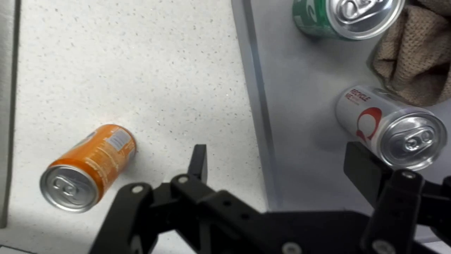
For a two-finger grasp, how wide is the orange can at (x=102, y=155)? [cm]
Around 5.6 centimetres
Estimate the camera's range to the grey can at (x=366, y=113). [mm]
Around 242 millimetres
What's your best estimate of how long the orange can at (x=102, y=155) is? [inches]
Around 4.4 inches
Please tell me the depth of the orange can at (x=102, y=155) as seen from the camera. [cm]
Around 26.6 centimetres
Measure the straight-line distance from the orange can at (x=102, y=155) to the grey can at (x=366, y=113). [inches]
Around 10.4 inches
